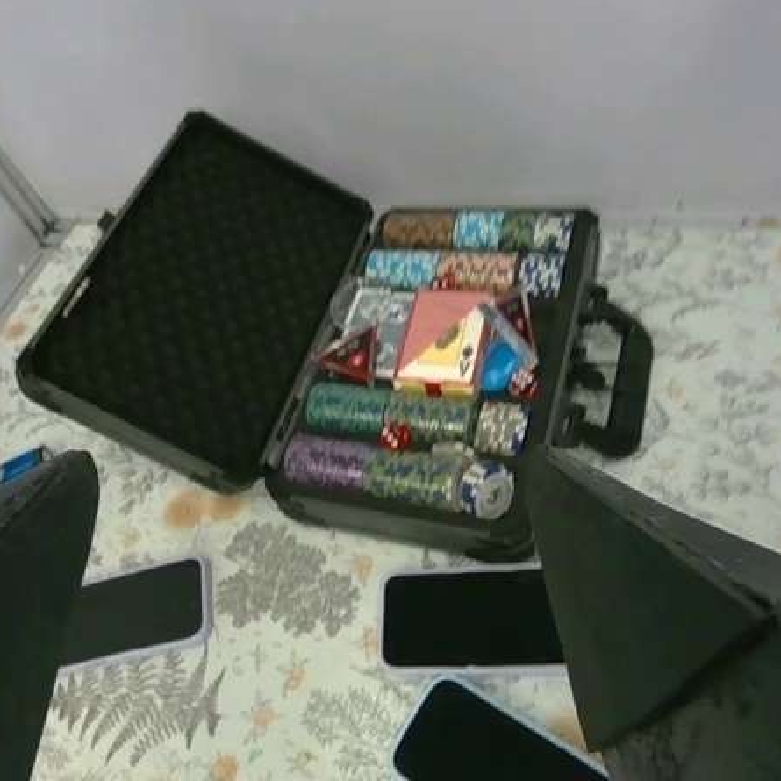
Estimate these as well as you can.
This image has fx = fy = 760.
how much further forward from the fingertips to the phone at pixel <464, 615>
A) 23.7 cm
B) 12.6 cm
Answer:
B
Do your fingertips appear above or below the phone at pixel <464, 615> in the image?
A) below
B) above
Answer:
B
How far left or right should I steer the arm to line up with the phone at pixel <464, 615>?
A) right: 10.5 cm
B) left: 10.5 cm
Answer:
A
